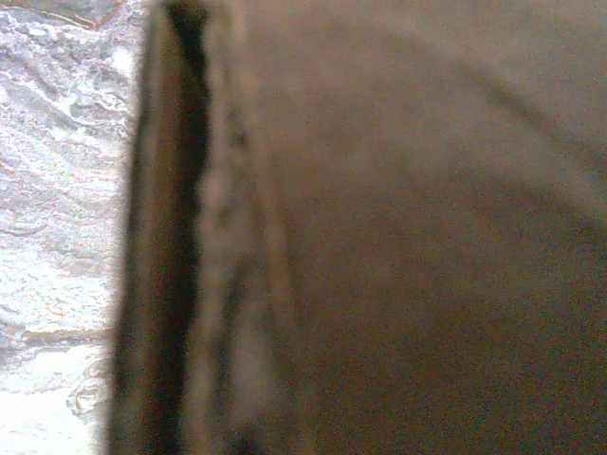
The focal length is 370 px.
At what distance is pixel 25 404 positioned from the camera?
283mm

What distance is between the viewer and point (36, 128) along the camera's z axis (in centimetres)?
27.4

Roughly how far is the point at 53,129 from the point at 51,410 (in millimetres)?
217

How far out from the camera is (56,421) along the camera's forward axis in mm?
288

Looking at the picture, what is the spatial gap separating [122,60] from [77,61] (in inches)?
1.27

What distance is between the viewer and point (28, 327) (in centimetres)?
28.1

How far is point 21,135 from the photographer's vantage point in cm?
27.3

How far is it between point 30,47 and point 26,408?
27.2 centimetres

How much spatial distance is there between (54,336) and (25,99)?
18.0cm

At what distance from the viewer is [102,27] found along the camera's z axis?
27.8 cm

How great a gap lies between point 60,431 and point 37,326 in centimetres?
8.6

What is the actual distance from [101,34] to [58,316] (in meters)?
0.218

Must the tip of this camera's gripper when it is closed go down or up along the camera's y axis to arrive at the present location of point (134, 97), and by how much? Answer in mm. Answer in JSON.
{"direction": "up", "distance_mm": 137}

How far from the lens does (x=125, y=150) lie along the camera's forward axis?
287 millimetres

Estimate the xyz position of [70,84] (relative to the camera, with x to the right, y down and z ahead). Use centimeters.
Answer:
(-17.8, -10.8, 27.7)

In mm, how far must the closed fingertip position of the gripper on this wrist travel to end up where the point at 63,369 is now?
283

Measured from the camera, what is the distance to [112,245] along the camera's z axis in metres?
0.288

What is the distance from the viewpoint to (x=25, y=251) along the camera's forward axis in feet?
0.910

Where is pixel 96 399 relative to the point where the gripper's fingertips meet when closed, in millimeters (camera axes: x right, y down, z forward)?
(-169, 101, 199)

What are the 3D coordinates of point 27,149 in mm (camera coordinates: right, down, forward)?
(-209, -59, 274)

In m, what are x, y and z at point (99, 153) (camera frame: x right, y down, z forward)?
(-0.160, -0.058, 0.283)
